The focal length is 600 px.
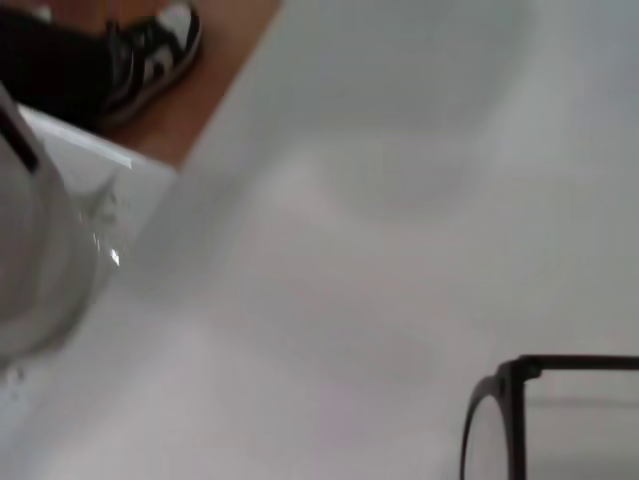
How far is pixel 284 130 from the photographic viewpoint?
266 millimetres

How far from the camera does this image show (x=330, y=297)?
0.24 m

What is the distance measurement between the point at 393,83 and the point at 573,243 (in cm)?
10.7

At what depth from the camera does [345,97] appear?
0.903ft

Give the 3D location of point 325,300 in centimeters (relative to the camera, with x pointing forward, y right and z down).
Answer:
(24.4, 0.0, 2.4)

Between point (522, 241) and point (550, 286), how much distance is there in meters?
0.02

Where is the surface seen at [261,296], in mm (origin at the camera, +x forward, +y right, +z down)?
(241, -26, 22)

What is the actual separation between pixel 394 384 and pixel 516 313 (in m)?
0.06

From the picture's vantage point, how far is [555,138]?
0.28 metres

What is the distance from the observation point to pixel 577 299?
25.9 centimetres

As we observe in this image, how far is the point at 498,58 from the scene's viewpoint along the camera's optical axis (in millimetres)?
293

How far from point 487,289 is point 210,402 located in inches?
4.78

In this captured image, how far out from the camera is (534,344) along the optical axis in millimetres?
251

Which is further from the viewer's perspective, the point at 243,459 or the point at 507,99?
the point at 507,99

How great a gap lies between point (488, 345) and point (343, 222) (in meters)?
0.08

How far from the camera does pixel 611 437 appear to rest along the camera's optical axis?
24.6 cm

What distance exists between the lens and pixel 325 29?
11.00 inches

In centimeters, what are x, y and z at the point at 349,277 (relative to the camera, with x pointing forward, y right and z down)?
(24.8, 1.0, 1.5)

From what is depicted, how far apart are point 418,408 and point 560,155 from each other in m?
0.13
